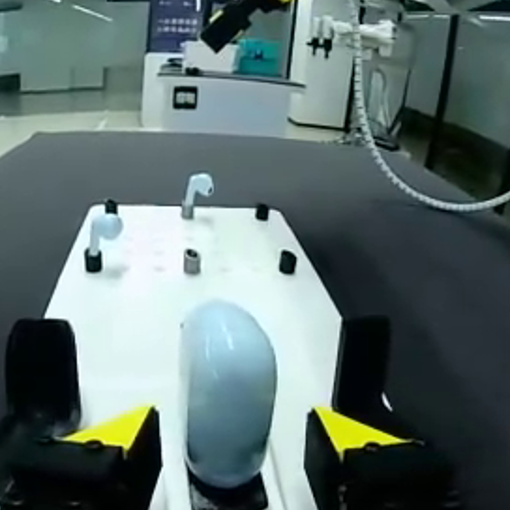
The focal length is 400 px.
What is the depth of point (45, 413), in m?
0.119
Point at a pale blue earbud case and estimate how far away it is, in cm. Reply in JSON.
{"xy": [225, 389], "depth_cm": 8.6}
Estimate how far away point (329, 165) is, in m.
0.566
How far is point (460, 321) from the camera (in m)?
0.230
